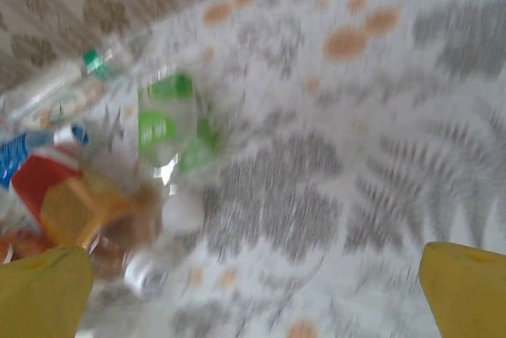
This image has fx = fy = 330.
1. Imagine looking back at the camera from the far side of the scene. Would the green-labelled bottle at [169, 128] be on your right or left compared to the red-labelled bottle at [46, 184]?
left
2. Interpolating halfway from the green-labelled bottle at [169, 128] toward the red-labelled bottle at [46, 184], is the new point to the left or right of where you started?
left
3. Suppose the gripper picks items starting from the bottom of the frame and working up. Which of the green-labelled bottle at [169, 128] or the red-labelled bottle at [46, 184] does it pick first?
the red-labelled bottle
